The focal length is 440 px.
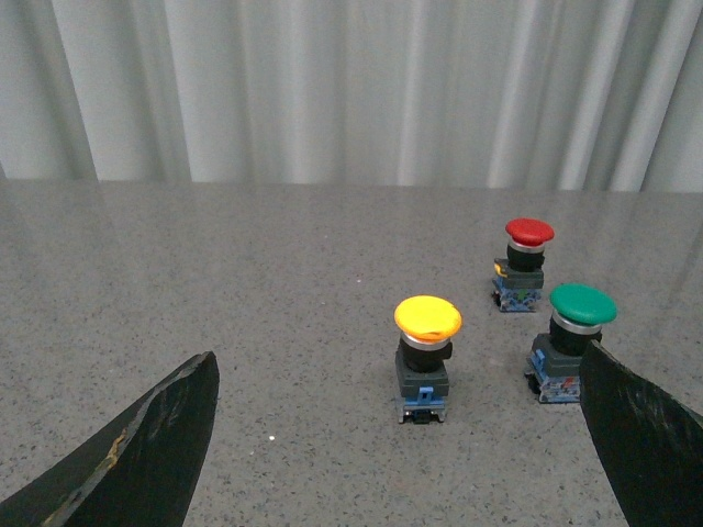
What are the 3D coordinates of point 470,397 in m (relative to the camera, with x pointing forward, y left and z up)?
(0.296, -0.081, -0.087)

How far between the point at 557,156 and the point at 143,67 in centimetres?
63.6

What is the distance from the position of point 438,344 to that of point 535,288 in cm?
16.7

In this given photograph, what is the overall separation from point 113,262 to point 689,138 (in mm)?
792

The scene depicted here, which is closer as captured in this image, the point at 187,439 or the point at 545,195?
the point at 187,439

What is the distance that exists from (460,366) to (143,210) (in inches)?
18.70

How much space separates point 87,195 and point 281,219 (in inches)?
12.11

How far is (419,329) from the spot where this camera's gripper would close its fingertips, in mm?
145

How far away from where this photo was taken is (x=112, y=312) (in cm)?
38.0

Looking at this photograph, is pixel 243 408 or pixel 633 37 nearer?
pixel 243 408

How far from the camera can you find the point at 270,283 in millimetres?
424

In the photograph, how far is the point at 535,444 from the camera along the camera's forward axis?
0.263 m

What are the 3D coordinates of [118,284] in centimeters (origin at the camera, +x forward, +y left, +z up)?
(42.1, 22.5, -1.4)

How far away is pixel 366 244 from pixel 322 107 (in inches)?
9.93

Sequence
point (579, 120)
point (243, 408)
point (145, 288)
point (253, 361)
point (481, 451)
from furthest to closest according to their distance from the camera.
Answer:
point (579, 120) → point (145, 288) → point (253, 361) → point (243, 408) → point (481, 451)

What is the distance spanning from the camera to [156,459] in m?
0.073

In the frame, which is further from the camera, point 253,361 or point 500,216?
point 500,216

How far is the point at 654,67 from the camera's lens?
0.592 metres

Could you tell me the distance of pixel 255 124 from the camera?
66.5 centimetres

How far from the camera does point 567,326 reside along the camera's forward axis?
0.871ft

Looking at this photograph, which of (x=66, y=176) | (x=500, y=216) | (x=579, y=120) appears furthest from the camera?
(x=66, y=176)

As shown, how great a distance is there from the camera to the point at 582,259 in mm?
474

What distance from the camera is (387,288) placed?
16.44 inches

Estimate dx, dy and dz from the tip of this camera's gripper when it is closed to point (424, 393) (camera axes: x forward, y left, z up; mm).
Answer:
(160, -34, -55)

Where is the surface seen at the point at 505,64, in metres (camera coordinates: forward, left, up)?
(0.601, -0.214, 0.284)

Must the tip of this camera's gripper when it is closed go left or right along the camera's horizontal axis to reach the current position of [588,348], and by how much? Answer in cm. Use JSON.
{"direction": "right", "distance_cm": 4.3}

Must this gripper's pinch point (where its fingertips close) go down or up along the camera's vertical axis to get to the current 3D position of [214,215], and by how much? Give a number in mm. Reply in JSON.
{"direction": "up", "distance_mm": 89}
